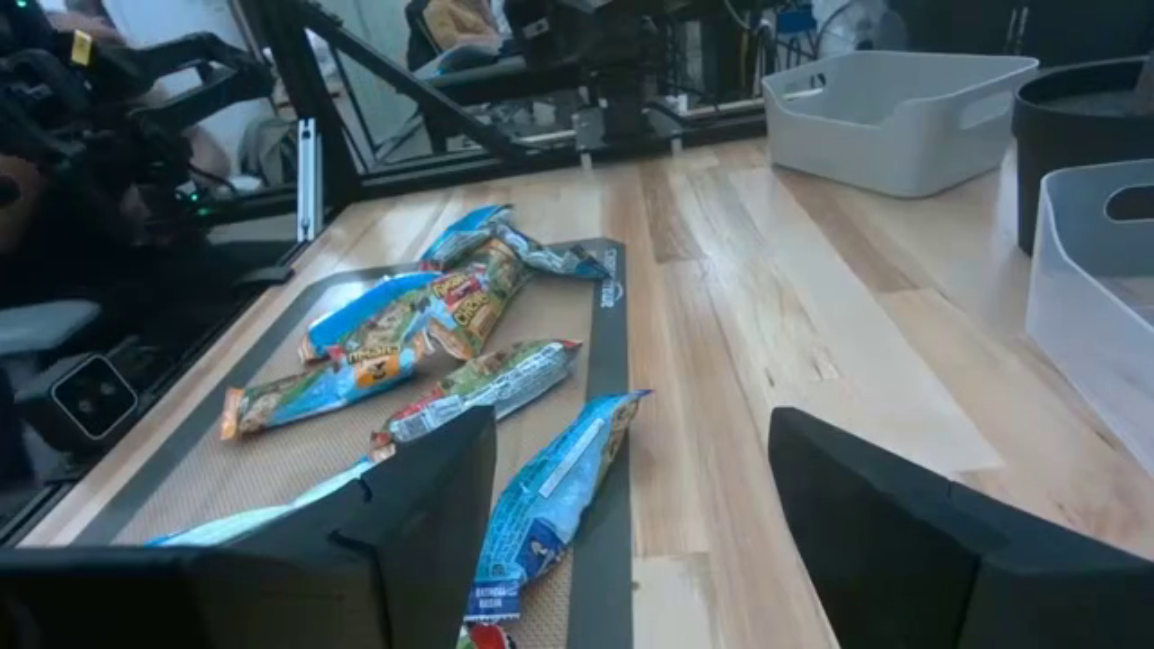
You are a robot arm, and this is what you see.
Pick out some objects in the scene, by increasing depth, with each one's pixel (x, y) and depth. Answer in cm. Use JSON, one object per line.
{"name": "blue snack bag", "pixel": [540, 511], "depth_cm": 24.7}
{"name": "white plastic bin", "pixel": [1091, 298], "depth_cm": 25.5}
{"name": "black round container", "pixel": [1070, 116], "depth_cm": 31.5}
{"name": "gray baking mat", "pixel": [195, 476], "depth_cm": 33.4}
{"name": "green snack bag", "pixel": [507, 379], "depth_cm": 33.4}
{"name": "blue snack bag", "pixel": [339, 383], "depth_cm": 36.2}
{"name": "green snack bag", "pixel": [462, 307], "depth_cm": 39.4}
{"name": "blue snack bag", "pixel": [338, 327], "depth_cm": 42.2}
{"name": "white plastic bin", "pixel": [909, 125], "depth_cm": 45.0}
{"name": "blue snack bag", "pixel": [576, 262], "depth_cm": 45.4}
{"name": "blue snack bag", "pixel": [467, 233], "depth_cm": 47.6}

